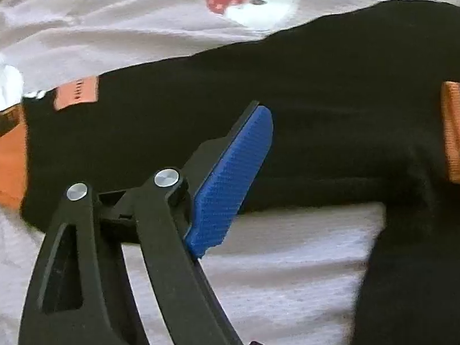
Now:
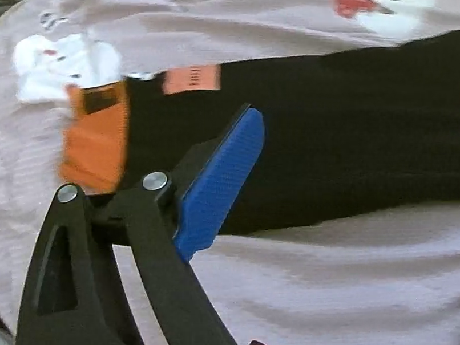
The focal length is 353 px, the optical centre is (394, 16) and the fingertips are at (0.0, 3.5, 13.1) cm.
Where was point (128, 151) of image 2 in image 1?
[29, 169]
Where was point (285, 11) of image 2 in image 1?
[161, 13]
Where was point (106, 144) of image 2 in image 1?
[13, 165]
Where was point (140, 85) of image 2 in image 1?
[34, 104]
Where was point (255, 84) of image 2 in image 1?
[129, 92]
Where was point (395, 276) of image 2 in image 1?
[254, 285]
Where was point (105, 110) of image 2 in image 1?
[10, 132]
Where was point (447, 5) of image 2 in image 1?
out of view
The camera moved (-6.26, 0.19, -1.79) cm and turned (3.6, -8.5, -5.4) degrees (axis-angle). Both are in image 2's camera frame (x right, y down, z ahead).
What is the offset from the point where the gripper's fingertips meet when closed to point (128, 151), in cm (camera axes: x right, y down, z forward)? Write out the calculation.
Same point in image 1: (29, 169)
Lens distortion: too large to triangulate
Depth by eye ≈ 16.3 cm
Right of the camera ≈ -16.8 cm
Down from the camera ≈ 8.5 cm
From the fingertips = (right, down, depth) − fingertips = (-16.8, 8.5, 16.3) − (0.0, 3.5, 13.1) = (-16.8, 5.0, 3.2) cm
Is that point where the fingertips would close? no
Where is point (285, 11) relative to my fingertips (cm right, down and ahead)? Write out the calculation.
Same point in image 1: (161, 13)
Lens distortion: too large to triangulate
Depth by eye ≈ 29.1 cm
Right of the camera ≈ -9.3 cm
Down from the camera ≈ -0.4 cm
From the fingertips = (right, down, depth) − fingertips = (-9.3, -0.4, 29.1) − (0.0, 3.5, 13.1) = (-9.3, -3.9, 16.0) cm
Is that point where the fingertips would close? no
